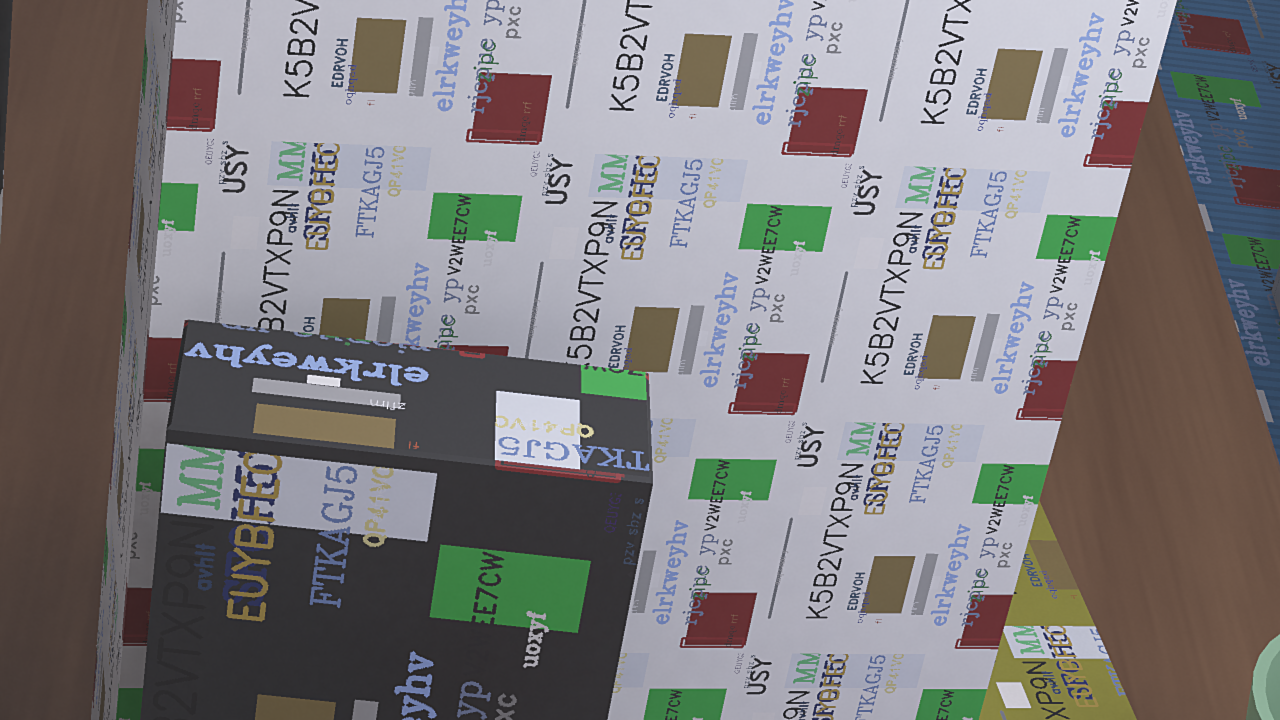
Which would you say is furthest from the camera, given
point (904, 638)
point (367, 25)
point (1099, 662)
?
point (1099, 662)

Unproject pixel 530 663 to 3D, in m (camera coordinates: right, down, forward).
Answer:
(-0.021, 0.058, 0.636)

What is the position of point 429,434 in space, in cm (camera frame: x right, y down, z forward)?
(-3.9, 1.4, 61.3)

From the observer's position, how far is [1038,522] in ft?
3.002

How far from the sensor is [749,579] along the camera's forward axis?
71.1 cm

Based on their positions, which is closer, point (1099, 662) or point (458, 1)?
point (458, 1)

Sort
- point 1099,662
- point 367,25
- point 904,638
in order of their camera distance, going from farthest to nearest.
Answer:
1. point 1099,662
2. point 904,638
3. point 367,25

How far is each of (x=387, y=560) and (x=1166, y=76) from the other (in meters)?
2.058

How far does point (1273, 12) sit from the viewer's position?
107.62 inches

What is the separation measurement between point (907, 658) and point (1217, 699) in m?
0.194

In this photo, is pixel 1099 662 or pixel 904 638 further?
pixel 1099 662

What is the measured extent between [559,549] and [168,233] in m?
0.097

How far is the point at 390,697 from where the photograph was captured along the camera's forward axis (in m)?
0.641

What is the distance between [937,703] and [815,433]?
0.085 meters

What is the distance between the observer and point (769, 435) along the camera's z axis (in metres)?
0.689

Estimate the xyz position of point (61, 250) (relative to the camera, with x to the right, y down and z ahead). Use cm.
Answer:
(-17.3, -3.3, 99.2)

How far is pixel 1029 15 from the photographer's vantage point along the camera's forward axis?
640mm

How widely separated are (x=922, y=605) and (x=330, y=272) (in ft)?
0.528

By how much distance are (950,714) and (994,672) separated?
0.115m

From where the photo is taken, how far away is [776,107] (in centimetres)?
64.2

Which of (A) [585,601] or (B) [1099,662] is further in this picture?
(B) [1099,662]

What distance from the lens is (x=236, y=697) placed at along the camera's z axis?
0.640 meters

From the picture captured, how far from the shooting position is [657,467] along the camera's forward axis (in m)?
0.689
